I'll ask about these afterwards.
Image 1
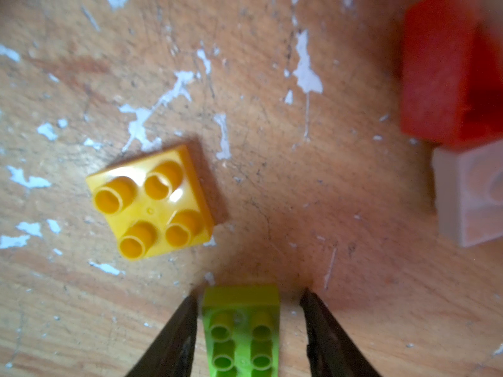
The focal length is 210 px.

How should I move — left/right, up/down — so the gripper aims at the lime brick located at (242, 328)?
left by 0.4 cm and down by 0.1 cm
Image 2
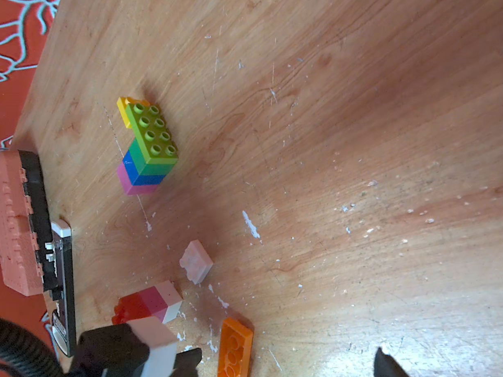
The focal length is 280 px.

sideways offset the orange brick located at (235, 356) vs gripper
left by 5.0 cm
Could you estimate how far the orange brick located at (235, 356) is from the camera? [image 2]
26.3 cm
